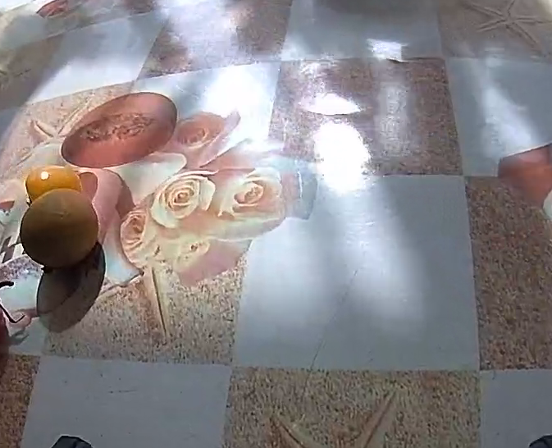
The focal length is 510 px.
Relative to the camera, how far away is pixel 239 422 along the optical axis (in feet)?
0.404

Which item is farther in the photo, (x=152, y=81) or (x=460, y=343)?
(x=152, y=81)

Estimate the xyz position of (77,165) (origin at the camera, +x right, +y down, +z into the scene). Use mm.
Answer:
(-80, -25, 193)

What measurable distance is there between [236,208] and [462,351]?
8.2cm

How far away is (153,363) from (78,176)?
8.9 cm

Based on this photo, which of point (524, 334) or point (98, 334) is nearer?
point (524, 334)

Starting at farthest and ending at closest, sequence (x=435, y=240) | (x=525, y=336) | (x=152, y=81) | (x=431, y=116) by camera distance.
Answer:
1. (x=152, y=81)
2. (x=431, y=116)
3. (x=435, y=240)
4. (x=525, y=336)

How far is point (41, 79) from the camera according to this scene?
24.1 cm

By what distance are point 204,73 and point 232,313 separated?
0.374 feet

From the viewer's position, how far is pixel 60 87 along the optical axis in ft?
0.757

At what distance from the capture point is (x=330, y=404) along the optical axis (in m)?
0.121

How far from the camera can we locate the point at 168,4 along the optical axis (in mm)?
255

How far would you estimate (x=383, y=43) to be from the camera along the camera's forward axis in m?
0.200

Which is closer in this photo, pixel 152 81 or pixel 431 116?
pixel 431 116

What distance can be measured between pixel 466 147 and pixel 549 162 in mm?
29

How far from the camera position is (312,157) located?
6.66 inches

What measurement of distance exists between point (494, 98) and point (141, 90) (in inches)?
5.69

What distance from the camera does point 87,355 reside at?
0.143m

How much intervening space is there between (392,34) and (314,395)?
15.4 centimetres

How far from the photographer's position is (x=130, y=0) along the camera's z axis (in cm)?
27.0

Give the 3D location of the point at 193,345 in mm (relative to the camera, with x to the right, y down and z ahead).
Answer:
(-23, 34, 138)

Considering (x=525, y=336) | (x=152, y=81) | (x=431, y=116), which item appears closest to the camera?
(x=525, y=336)

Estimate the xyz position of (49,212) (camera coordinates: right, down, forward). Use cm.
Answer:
(-7.2, -0.6, 15.0)
